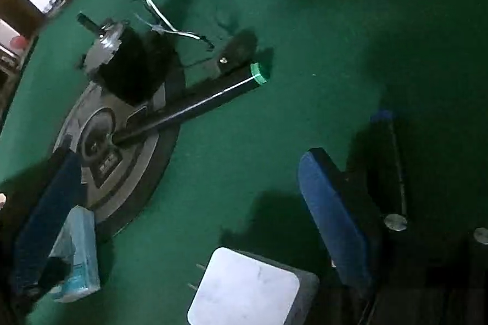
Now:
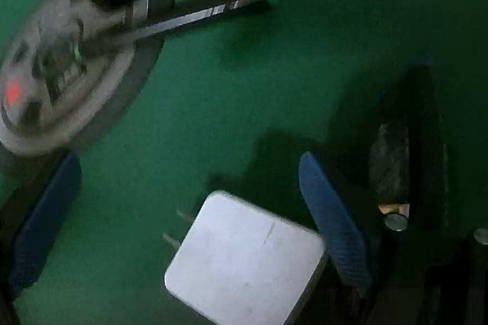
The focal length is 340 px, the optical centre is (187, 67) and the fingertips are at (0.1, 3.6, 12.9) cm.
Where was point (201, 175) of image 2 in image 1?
[215, 233]
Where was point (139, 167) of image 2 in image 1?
[168, 232]
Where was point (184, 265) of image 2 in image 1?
[200, 304]
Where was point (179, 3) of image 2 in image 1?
[189, 88]
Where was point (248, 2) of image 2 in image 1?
[241, 84]
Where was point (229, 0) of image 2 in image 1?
[226, 84]
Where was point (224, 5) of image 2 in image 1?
[222, 89]
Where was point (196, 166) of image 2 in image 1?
[210, 227]
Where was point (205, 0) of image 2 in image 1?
[208, 84]
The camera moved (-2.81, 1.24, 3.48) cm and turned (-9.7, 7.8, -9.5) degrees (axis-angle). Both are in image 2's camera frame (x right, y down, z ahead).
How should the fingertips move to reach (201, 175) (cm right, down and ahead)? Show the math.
In image 1: (215, 233)
Lens distortion: significant, but it mostly cancels in the depth
With the camera's turn undone = (215, 233) rotated by (9.7, -7.8, 9.5) degrees = (147, 166)
Disparity in x = 147 - 201 = -54 px
Pixels from centre = 147 - 187 = -40 px
Depth = (focal length · move right - pixels from centre · move ahead) / disparity = (340 · (-2.81) - (-40) · 3.48) / (-54) = (-955.4 - (-139.2)) / (-54) = -816.2 / (-54) = 15.1 cm
Right of the camera ≈ 0.7 cm
Down from the camera ≈ 5.0 cm
From the fingertips = (right, down, depth) - fingertips = (0.7, 5.0, 15.1) - (0.1, 3.6, 12.9) = (0.6, 1.4, 2.2) cm
Between the fingers? no
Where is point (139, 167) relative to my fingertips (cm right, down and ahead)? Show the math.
In image 1: (168, 232)
Lens distortion: significant, but it mostly cancels in the depth
With the camera's turn undone = (168, 232) rotated by (9.7, -7.8, 9.5) degrees = (102, 160)
Disparity in x = 102 - 139 = -37 px
Pixels from centre = 102 - 187 = -85 px
Depth = (focal length · move right - pixels from centre · move ahead) / disparity = (340 · (-2.81) - (-85) · 3.48) / (-37) = (-955.4 - (-295.8)) / (-37) = -659.6 / (-37) = 17.8 cm
Right of the camera ≈ -2.6 cm
Down from the camera ≈ 5.5 cm
From the fingertips = (right, down, depth) - fingertips = (-2.6, 5.5, 17.8) - (0.1, 3.6, 12.9) = (-2.7, 1.9, 4.9) cm
Between the fingers? no
